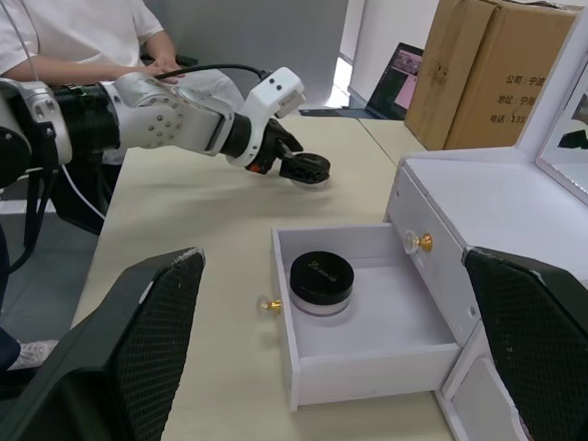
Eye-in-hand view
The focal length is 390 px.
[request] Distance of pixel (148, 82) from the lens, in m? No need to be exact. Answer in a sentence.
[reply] The depth of pixel (148, 82) is 0.35m.
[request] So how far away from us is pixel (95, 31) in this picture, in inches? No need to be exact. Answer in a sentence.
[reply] The distance between the lens and pixel (95, 31) is 43in.
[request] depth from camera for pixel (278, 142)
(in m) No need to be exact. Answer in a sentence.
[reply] Pixel (278, 142) lies at roughly 0.46m from the camera.
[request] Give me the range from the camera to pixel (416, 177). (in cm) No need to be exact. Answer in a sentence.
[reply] The z-distance from the camera to pixel (416, 177) is 31cm.
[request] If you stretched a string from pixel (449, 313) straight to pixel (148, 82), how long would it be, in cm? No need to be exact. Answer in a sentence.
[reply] Measured point to point, pixel (449, 313) and pixel (148, 82) are 31cm apart.
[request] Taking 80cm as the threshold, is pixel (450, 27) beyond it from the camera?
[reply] no
